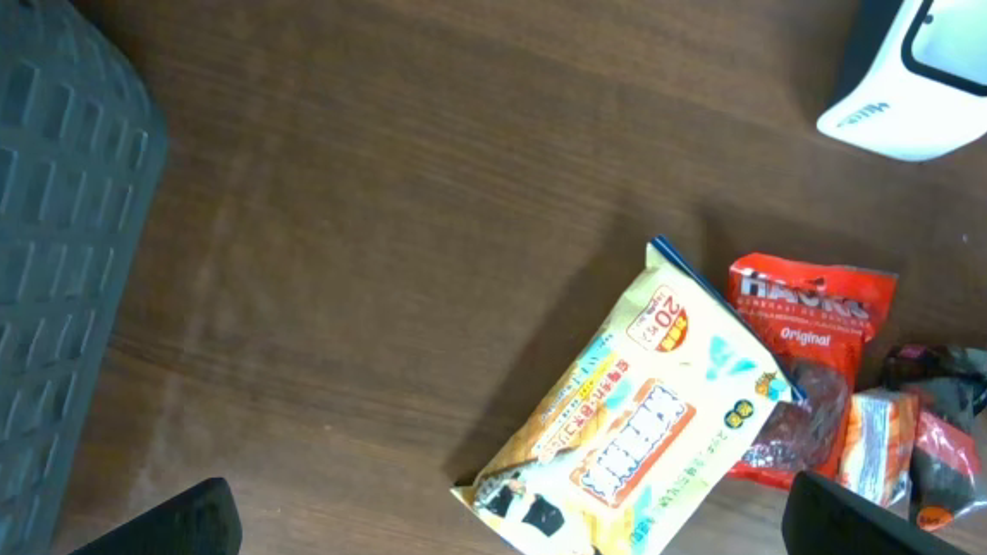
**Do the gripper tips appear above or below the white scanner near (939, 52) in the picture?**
The gripper tips appear below the white scanner near (939, 52) in the picture.

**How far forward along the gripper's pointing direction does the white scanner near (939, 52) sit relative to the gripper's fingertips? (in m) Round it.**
Still 0.29 m.

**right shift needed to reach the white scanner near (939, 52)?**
yes

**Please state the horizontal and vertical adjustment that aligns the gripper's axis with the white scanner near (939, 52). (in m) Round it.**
It's 0.25 m right and 0.07 m up in the gripper's frame.

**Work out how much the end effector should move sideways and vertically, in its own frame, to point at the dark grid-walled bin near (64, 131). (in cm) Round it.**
It's 19 cm left and 4 cm up.

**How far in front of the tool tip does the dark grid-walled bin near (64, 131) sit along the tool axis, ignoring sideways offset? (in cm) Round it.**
That'd be 18 cm.

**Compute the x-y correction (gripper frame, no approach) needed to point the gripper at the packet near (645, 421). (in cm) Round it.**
To line the gripper up with the packet near (645, 421) in its own frame, it should move 8 cm right and 14 cm down.

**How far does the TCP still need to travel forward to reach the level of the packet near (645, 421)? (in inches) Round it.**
8 in or so.

